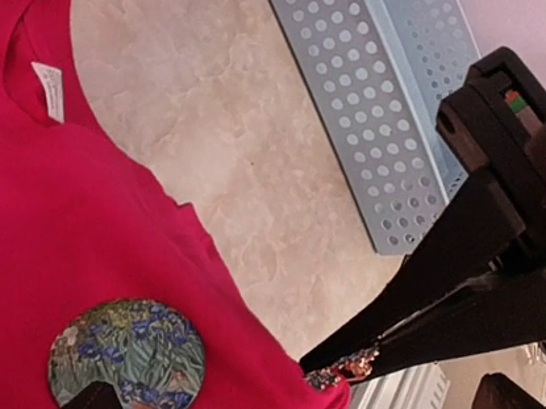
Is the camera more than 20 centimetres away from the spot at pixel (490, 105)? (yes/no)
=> no
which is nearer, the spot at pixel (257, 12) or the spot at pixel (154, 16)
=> the spot at pixel (154, 16)
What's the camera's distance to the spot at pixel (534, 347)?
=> 66.9 centimetres
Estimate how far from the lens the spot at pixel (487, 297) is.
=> 10.9 centimetres
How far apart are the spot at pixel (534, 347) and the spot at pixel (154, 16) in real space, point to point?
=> 75.1 centimetres
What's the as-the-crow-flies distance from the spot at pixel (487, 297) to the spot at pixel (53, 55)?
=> 21.2 centimetres
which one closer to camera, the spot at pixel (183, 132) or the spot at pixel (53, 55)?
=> the spot at pixel (53, 55)
